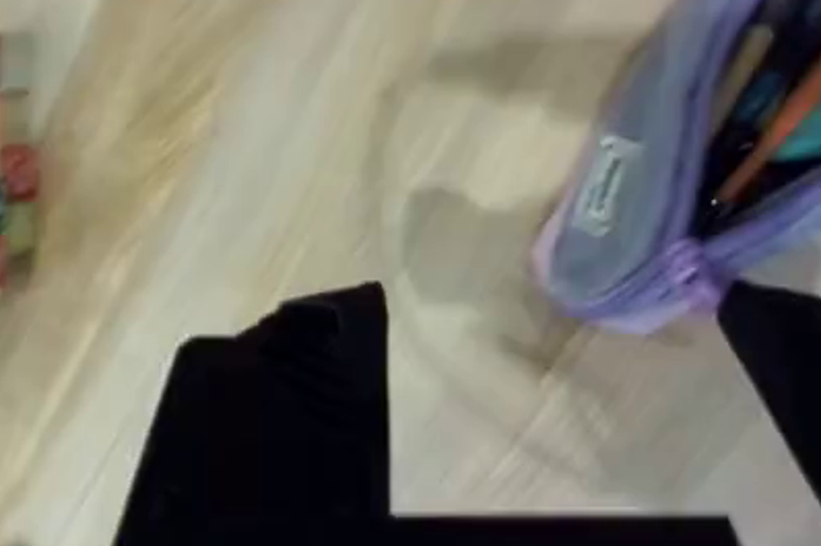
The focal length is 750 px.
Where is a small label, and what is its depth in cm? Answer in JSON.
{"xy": [593, 209], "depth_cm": 31.7}
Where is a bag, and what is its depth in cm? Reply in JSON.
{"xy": [630, 273], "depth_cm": 28.7}
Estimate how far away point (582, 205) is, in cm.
32.4
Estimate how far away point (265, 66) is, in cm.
40.6
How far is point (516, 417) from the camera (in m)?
0.39
